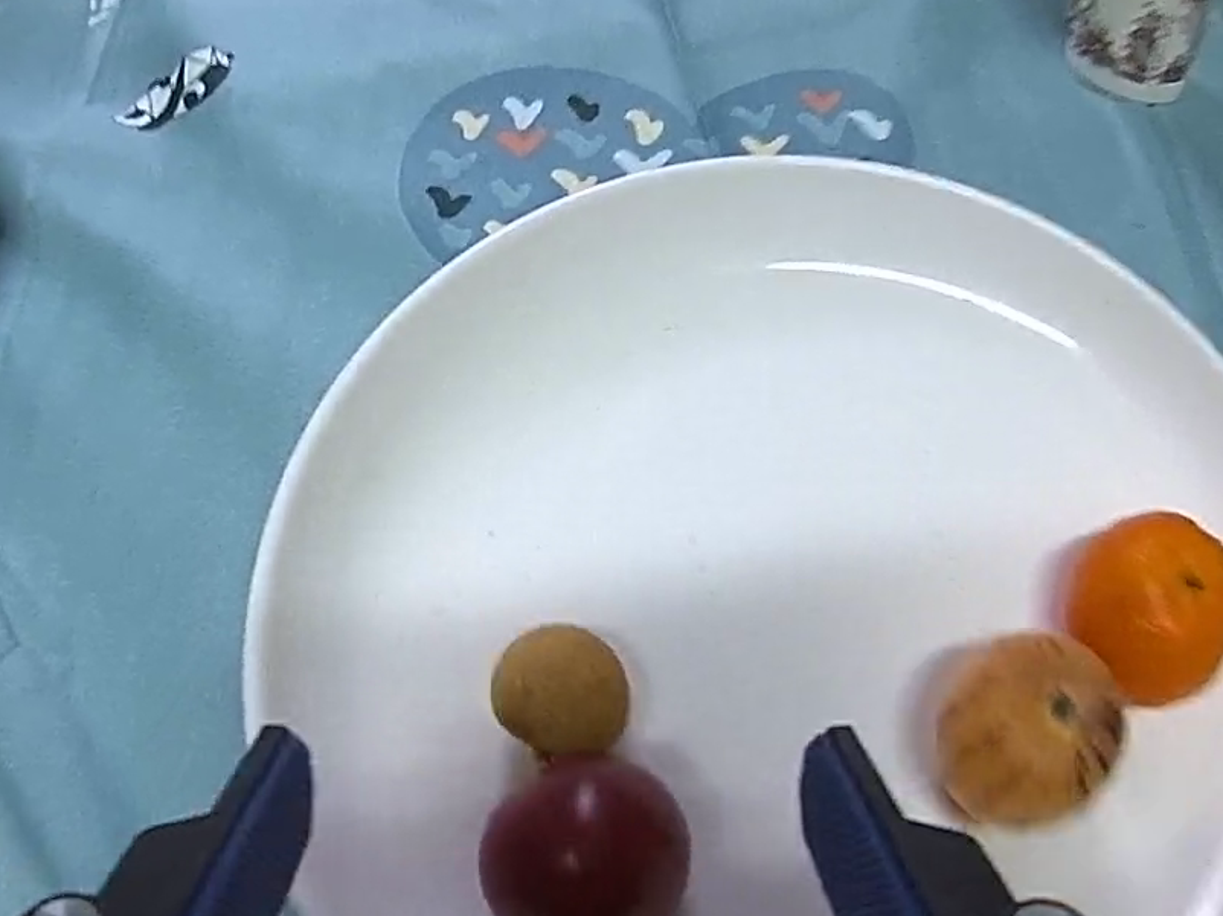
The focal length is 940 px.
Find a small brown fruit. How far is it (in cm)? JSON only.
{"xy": [560, 688], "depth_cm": 17.9}
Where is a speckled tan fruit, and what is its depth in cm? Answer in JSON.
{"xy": [1031, 729], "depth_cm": 15.6}
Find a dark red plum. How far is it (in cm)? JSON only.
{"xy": [584, 861], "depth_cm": 15.1}
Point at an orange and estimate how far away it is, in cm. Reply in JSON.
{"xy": [1155, 605], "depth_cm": 16.7}
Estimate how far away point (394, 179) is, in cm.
28.1
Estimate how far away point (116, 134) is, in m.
0.302
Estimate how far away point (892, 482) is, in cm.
22.0
